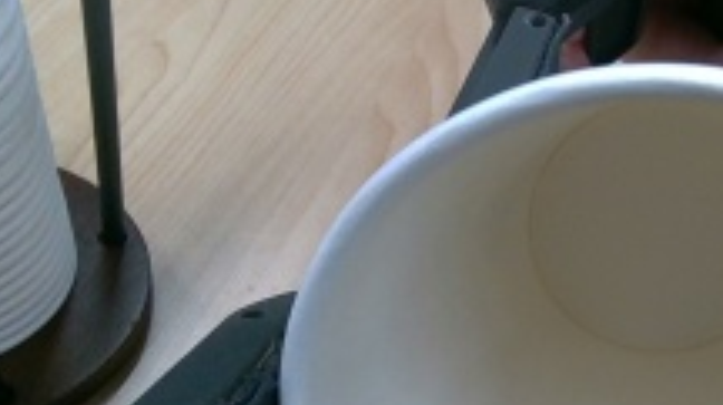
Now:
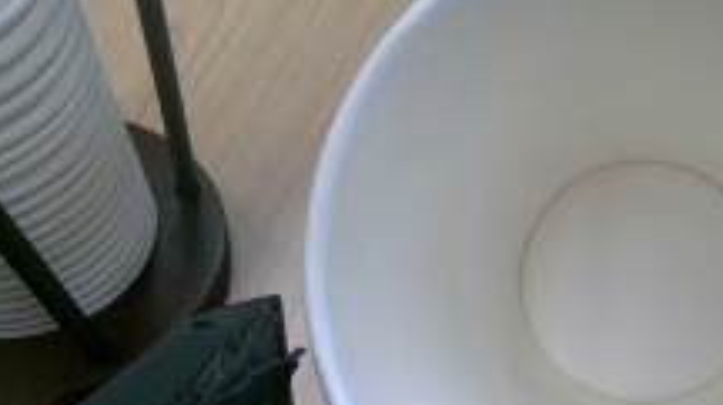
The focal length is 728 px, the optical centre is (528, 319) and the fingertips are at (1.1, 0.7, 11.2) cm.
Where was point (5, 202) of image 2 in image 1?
out of view
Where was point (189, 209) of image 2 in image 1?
[112, 256]
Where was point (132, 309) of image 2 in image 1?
[39, 353]
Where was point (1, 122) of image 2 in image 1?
out of view
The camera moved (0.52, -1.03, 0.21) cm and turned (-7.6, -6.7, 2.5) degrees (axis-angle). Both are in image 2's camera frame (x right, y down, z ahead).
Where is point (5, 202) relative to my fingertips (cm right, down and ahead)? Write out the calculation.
Match in image 1: out of view, so can't triangulate
Estimated depth ≈ 16.7 cm
Right of the camera ≈ -12.2 cm
Down from the camera ≈ -2.7 cm
Offset = (right, down, depth) - fingertips = (-12.2, -2.7, 16.7) - (1.1, 0.7, 11.2) = (-13.3, -3.4, 5.5) cm
Between the fingers? no
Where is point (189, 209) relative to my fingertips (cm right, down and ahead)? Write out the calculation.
Match in image 1: (112, 256)
Lens distortion: small
Corrected for the turn = (112, 256) rotated by (7.6, 6.7, -2.5) degrees = (208, 179)
Shift in y = 179 - 209 = -30 px
Pixels from centre = 179 - 319 = -140 px
Depth = (focal length * move down - pixels from centre * move ahead) / shift = (728 * (-1.03) - (-140) * 0.21) / (-30) = (-749.84 - (-29.4)) / (-30) = -720.44 / (-30) = 24.0 cm
Right of the camera = (x - centre x) * depth / focal length = (189 - 528) * 24.0 / 728 = -11.2 cm
Down from the camera = (y - centre y) * depth / focal length = (209 - 319) * 24.0 / 728 = -3.6 cm
Offset = (right, down, depth) - fingertips = (-11.2, -3.6, 24.0) - (1.1, 0.7, 11.2) = (-12.3, -4.3, 12.8) cm
Between the fingers? no
